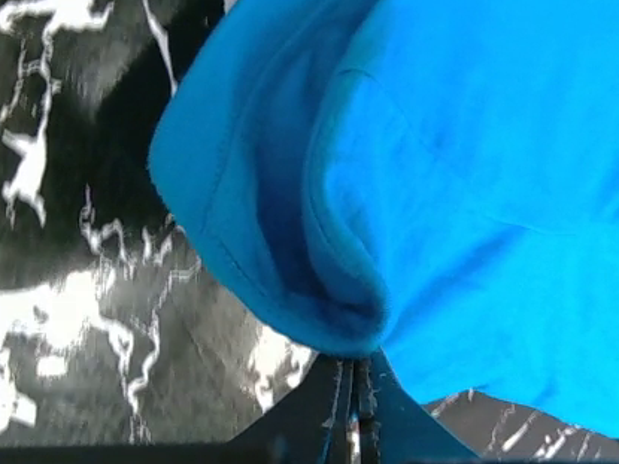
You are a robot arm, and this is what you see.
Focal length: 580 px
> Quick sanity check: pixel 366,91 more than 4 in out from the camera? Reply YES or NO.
YES.
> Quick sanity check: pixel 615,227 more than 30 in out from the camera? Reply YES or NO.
NO.
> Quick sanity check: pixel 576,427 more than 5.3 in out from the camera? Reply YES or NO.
YES.
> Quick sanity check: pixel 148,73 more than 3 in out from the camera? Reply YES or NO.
YES.
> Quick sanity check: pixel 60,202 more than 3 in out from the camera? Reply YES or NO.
YES.
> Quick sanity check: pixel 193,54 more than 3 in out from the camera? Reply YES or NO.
YES.
